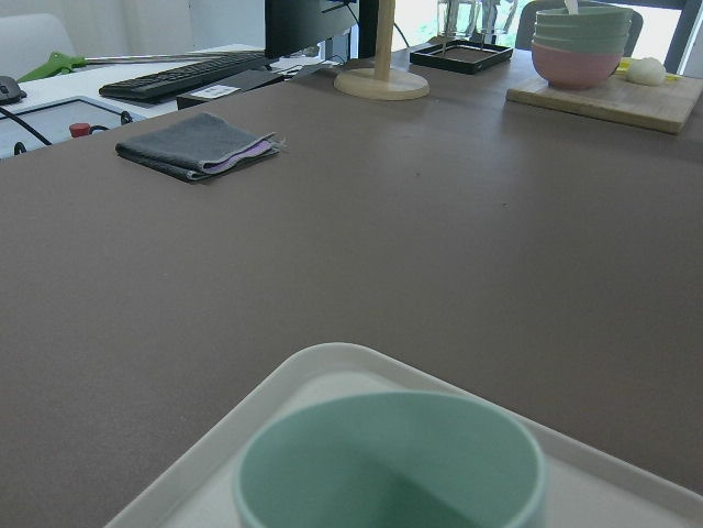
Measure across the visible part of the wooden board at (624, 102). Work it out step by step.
Real size ≈ 25.7 cm
Endpoints: (506, 97), (692, 106)
Apparent size = √((692 - 506)² + (106 - 97)²) = 186 px
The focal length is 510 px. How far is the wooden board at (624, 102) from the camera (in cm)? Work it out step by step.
Distance from the camera = focal length · real size / apparent size = 510 · 25.7 / 186 = 70.5 cm
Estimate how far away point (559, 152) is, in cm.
57.9
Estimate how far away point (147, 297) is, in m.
0.327
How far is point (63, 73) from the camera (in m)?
1.207
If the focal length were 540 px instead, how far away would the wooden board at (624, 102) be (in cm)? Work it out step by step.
Distance from the camera = focal length · real size / apparent size = 540 · 25.7 / 186 = 74.6 cm
